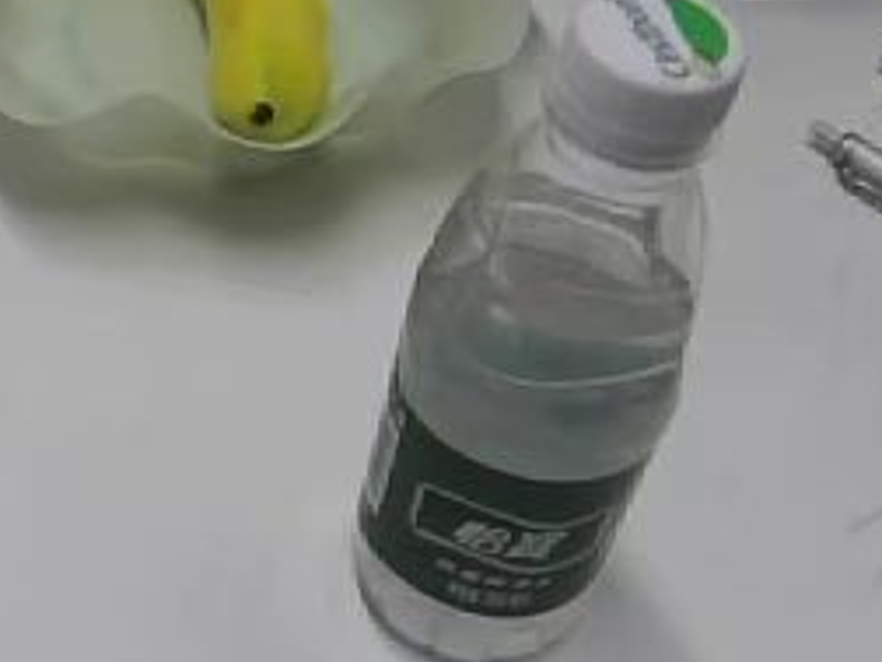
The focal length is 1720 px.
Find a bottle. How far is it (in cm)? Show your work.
Position in the image: (533, 345)
Edge pixels: (413, 288), (685, 355)
Apparent size = sqrt((685 - 413)^2 + (355 - 288)^2) = 280 px
Actual size ≈ 5.5 cm
Depth = focal length * actual size / apparent size = 1720 * 5.5 / 280 = 33.8 cm
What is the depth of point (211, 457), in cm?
44.7
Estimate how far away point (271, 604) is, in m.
0.42
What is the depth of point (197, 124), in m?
0.46
